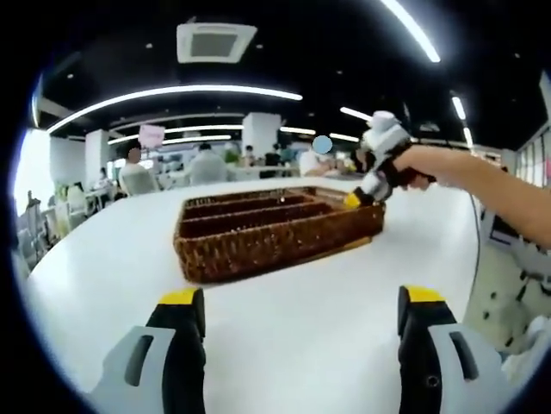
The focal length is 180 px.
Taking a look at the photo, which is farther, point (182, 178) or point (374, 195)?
point (182, 178)

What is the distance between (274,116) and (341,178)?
10.439 ft

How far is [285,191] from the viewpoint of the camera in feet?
1.558

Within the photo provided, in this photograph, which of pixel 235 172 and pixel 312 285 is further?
pixel 235 172

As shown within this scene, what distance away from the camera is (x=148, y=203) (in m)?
0.549

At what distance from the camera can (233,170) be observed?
2.513 meters

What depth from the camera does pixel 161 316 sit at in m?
0.063

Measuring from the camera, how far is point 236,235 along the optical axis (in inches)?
7.08

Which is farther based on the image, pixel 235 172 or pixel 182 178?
pixel 235 172

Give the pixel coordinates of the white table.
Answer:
(95, 285)

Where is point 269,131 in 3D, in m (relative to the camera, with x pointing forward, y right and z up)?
(3.803, -0.478, 1.813)

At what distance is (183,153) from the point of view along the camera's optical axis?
3562mm

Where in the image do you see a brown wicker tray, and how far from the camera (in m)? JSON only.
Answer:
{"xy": [257, 250], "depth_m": 0.195}

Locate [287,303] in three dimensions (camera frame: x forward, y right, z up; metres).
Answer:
(0.153, -0.003, -0.083)

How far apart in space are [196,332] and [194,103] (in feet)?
15.075

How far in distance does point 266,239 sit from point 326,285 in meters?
0.082

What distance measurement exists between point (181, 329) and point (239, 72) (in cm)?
355.1

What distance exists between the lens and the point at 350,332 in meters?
0.116

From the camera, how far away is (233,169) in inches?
98.99
